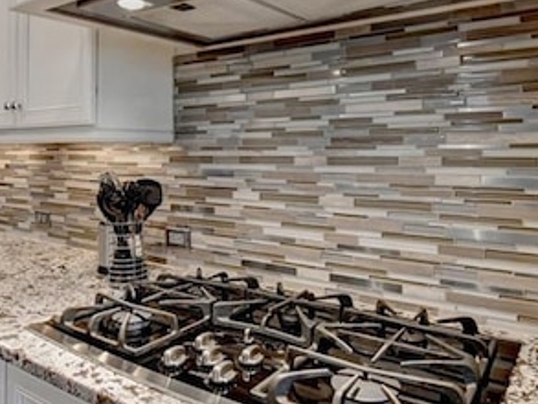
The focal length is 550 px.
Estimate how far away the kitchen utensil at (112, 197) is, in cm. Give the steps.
Opposite edges: (108, 172), (111, 222)
Physical size ≈ 15.4 cm
Size in the image = √((111 - 108)² + (222 - 172)²) = 50 px
Distance = focal length × physical size / size in the image = 550 × 15.4 / 50 = 169.4 cm
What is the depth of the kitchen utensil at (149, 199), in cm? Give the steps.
Opposite edges: (144, 177), (145, 221)
Physical size ≈ 13.6 cm
Size in the image = √((145 - 144)² + (221 - 177)²) = 44 px
Distance = focal length × physical size / size in the image = 550 × 13.6 / 44 = 170.0 cm
